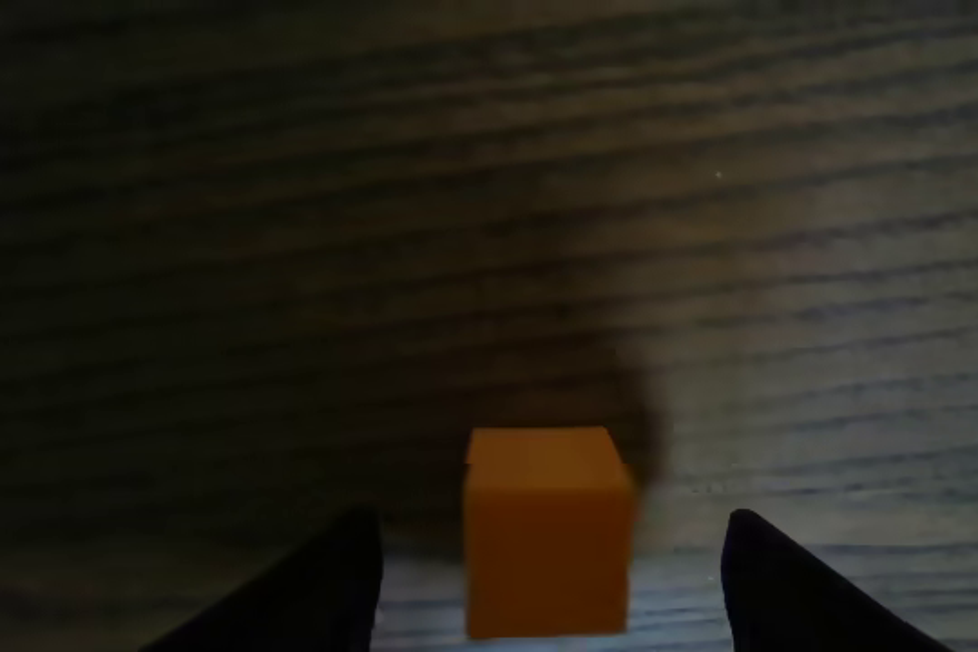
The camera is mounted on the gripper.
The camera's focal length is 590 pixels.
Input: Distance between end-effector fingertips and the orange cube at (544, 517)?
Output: about 10 mm
